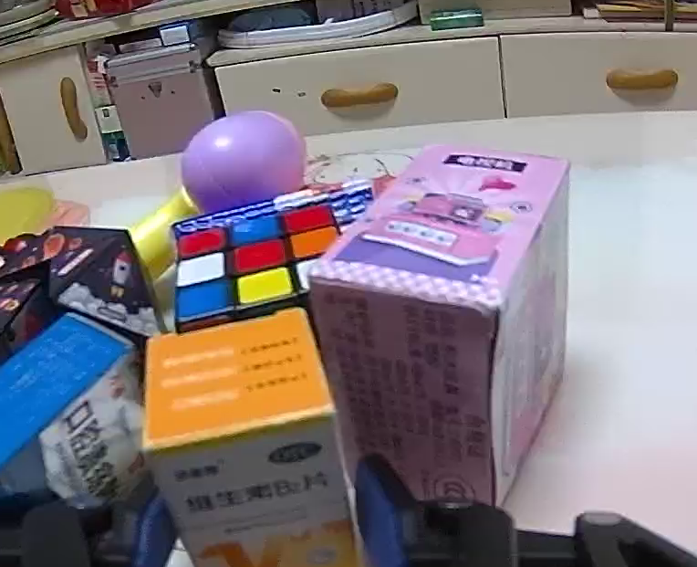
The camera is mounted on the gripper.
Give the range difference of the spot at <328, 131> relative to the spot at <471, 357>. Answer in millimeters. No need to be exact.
1023 millimeters
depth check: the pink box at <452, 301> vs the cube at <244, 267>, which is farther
the cube
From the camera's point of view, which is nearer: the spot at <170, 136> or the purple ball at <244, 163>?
the purple ball at <244, 163>
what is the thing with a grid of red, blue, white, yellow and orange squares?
it's a rubik's cube style puzzle.
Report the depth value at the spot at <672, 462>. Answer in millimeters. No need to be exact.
155 millimeters
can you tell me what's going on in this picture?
a gripper is positioned around a small carton on a pale table cluttered with colorful boxes and toys, with cream drawers in the background.
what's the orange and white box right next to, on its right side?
the tall pink box
